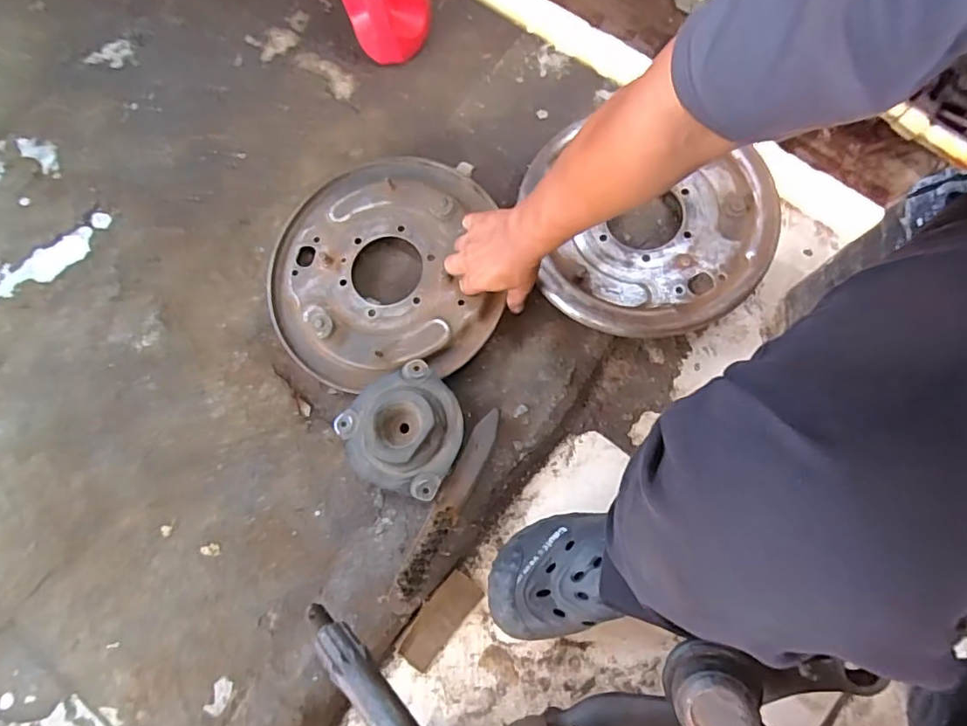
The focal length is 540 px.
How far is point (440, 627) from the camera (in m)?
0.604
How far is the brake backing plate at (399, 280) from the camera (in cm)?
66.9
